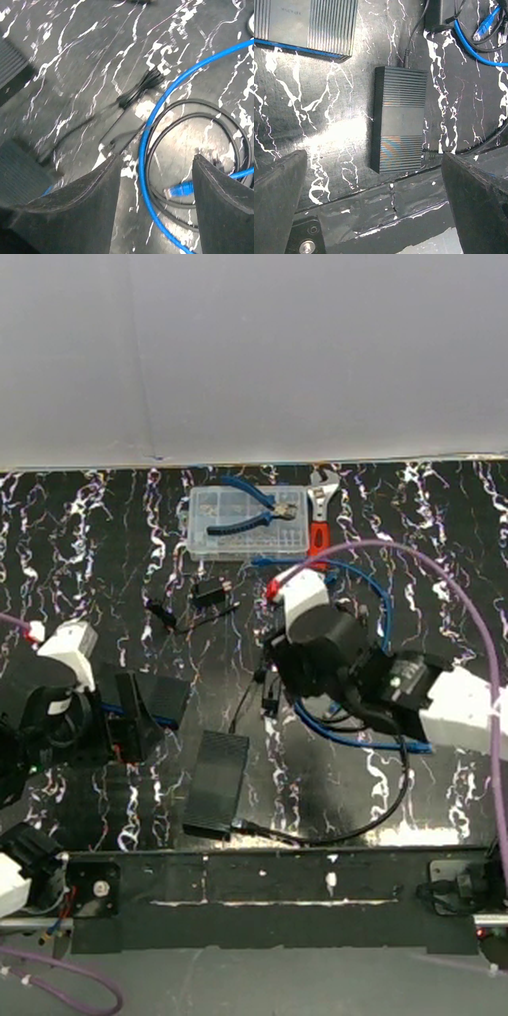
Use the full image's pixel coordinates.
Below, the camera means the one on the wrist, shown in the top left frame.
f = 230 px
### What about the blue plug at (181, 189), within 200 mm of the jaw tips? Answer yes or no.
Yes

